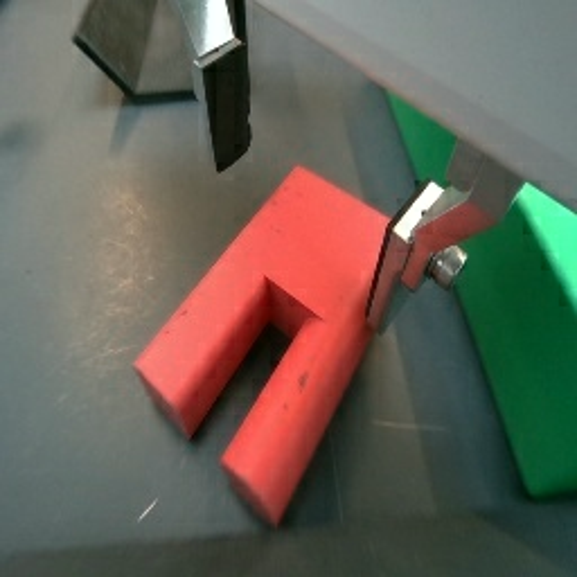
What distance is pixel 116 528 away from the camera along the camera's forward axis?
0.12 meters

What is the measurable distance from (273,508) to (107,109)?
0.22m

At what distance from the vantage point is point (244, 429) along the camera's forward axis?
11.3cm

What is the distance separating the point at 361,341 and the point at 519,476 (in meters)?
0.07

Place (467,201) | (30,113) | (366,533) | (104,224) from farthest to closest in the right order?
1. (30,113)
2. (104,224)
3. (366,533)
4. (467,201)

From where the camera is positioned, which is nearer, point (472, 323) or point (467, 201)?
point (467, 201)

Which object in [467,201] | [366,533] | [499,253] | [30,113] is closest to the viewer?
[467,201]

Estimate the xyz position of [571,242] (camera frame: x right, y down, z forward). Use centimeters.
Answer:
(9.0, -1.1, 10.9)

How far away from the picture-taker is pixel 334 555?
0.10m

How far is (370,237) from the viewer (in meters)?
0.15

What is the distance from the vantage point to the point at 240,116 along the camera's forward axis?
0.15 m

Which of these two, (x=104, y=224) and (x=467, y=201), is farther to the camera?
(x=104, y=224)

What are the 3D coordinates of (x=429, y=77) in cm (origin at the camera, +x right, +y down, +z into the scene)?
(2.6, -2.8, 6.1)

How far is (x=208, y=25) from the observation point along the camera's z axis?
0.437ft

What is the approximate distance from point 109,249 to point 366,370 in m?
0.13

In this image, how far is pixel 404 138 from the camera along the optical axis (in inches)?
8.37

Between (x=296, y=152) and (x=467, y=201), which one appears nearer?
(x=467, y=201)

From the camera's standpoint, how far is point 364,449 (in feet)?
0.42

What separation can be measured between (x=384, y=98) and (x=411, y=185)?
0.07 m

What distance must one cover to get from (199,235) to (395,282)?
0.347 feet

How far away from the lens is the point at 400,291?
11.8 centimetres

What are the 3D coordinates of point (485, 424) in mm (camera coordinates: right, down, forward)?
(78, 39, 133)

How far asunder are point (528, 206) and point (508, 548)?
0.08 m
